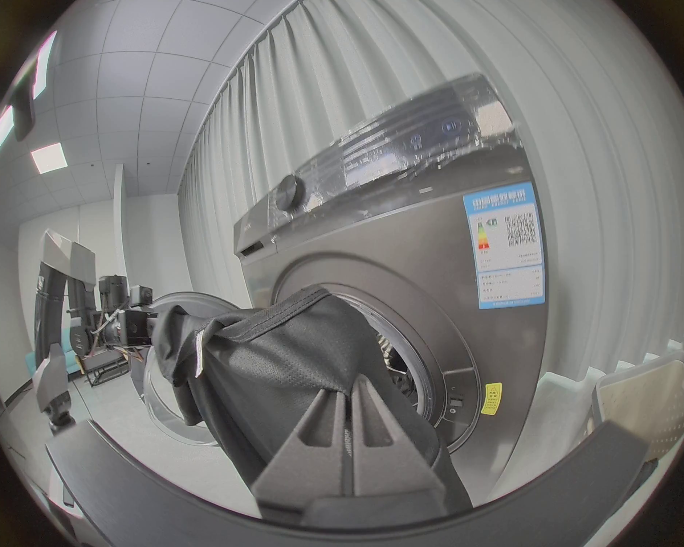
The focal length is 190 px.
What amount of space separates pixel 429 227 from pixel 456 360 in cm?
16.0

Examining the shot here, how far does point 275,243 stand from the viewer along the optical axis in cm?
34.6

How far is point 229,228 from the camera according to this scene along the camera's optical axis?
1.631 meters

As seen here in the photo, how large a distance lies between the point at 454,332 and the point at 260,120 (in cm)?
166.7

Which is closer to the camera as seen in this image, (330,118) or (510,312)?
(510,312)

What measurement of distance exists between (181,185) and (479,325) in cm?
494.4

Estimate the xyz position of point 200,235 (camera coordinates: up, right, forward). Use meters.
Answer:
(0.558, -2.047, 2.335)

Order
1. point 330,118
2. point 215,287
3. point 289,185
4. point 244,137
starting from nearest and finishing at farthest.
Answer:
point 289,185
point 330,118
point 244,137
point 215,287

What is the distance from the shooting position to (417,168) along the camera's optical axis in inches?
6.47

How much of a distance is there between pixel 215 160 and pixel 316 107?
1569 mm

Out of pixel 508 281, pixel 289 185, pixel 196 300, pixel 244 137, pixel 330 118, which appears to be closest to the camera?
pixel 508 281

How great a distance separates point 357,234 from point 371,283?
66mm

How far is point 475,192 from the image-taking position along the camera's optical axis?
0.143 meters

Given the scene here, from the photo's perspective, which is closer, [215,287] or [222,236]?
[222,236]

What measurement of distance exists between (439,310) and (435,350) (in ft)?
0.190

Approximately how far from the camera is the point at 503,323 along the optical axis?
0.150 meters

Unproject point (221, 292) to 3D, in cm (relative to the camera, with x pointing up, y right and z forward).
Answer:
(-24.0, -149.8, 211.3)

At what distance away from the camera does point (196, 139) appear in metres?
2.101

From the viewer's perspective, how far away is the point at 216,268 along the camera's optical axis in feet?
6.858

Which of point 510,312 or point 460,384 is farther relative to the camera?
point 460,384

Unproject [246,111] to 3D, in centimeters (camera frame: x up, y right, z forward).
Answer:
(139.2, -82.2, 119.9)

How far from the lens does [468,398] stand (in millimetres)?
187

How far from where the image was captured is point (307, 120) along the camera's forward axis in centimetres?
87.6
